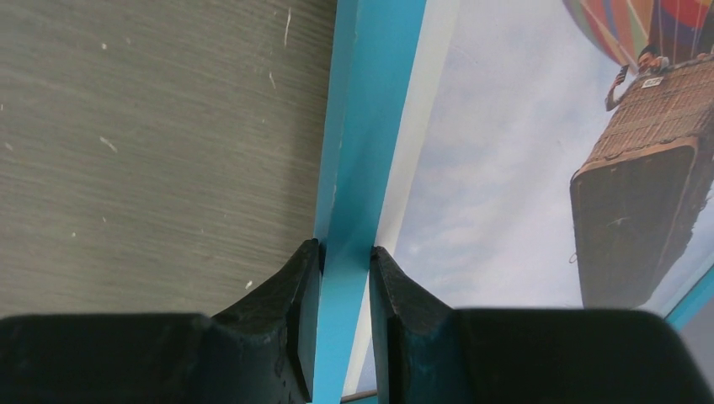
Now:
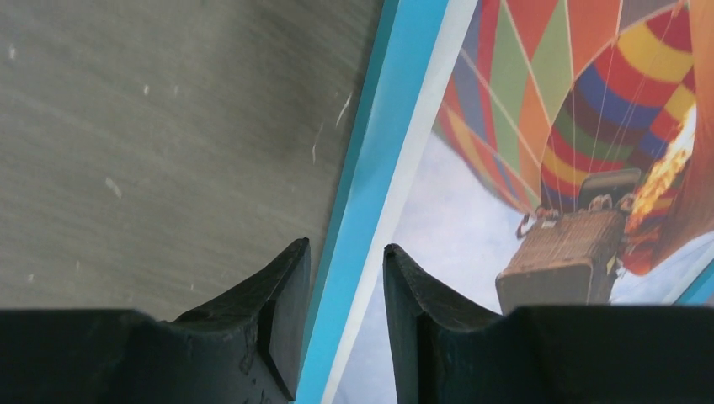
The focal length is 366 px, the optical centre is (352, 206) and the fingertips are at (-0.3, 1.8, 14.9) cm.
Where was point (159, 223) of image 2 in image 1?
[155, 172]
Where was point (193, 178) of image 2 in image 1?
[170, 124]
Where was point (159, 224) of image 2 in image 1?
[155, 173]
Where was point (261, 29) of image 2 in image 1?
out of view
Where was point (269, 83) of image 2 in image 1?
[207, 17]
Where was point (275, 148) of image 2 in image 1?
[234, 82]
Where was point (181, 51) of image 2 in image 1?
[120, 4]
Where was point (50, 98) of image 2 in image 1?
[33, 70]
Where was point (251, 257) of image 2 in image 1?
[245, 197]
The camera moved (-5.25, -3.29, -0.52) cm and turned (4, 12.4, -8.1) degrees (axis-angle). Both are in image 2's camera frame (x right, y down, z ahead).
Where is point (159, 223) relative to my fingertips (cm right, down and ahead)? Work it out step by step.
Match in image 1: (155, 172)
Lens distortion: small
Corrected for the turn = (155, 172) rotated by (-4, -12.4, 8.1) degrees = (46, 157)
Disparity in x = 46 - 159 = -113 px
Pixels from centre = 46 - 352 = -306 px
Depth = (focal length * move right - pixels from centre * move ahead) / disparity = (366 * (-5.25) - (-306) * (-0.52)) / (-113) = (-1921.5 - 159.12) / (-113) = -2080.62 / (-113) = 18.4 cm
Right of the camera = (x - centre x) * depth / focal length = (159 - 352) * 18.4 / 366 = -9.7 cm
Down from the camera = (y - centre y) * depth / focal length = (223 - 206) * 18.4 / 366 = 0.9 cm
From the fingertips = (right, down, depth) - fingertips = (-9.7, 0.9, 18.4) - (-0.3, 1.8, 14.9) = (-9.4, -0.9, 3.5) cm
Is that point where the fingertips would close? no
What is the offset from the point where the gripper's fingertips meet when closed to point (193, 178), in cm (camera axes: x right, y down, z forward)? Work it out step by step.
Match in image 1: (170, 124)
Lens distortion: small
Corrected for the turn = (170, 124) rotated by (-4, -12.4, 8.1) degrees = (76, 107)
Disparity in x = 76 - 193 = -117 px
Pixels from centre = 76 - 352 = -276 px
Depth = (focal length * move right - pixels from centre * move ahead) / disparity = (366 * (-5.25) - (-276) * (-0.52)) / (-117) = (-1921.5 - 143.52) / (-117) = -2065.02 / (-117) = 17.6 cm
Right of the camera = (x - centre x) * depth / focal length = (193 - 352) * 17.6 / 366 = -7.6 cm
Down from the camera = (y - centre y) * depth / focal length = (178 - 206) * 17.6 / 366 = -1.3 cm
From the fingertips = (right, down, depth) - fingertips = (-7.6, -1.3, 17.6) - (-0.3, 1.8, 14.9) = (-7.3, -3.1, 2.7) cm
Is that point where the fingertips would close? no
